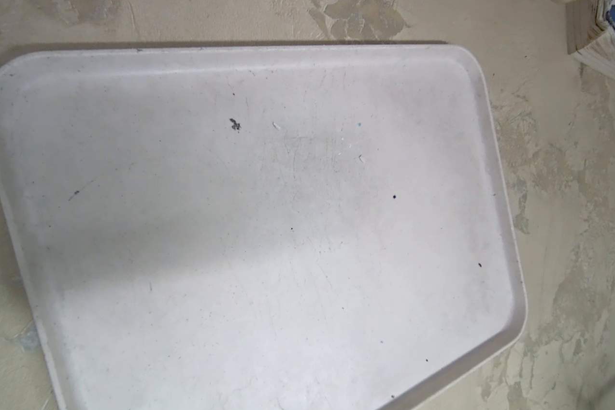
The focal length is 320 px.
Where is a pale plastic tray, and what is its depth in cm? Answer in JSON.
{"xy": [260, 304], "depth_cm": 21.9}
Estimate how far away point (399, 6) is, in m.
0.291
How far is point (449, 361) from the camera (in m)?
0.290
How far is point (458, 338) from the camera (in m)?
0.296
